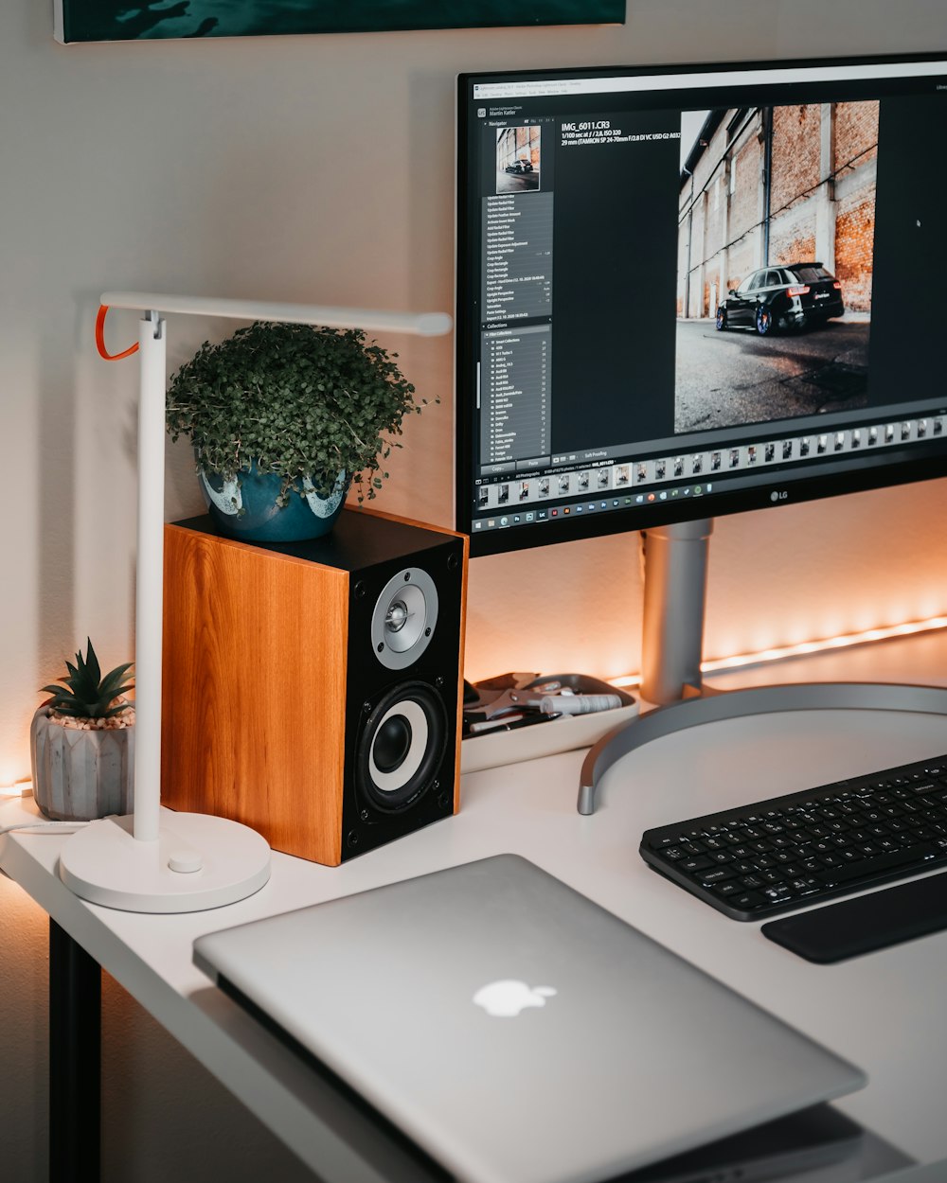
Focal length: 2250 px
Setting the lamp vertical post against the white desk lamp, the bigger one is the white desk lamp.
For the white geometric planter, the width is 0.09m.
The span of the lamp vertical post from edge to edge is 0.02m.
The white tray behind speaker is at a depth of 1.84m.
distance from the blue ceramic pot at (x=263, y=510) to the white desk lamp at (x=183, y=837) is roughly 0.25m
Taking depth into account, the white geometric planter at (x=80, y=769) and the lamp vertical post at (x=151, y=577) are 0.19m apart.
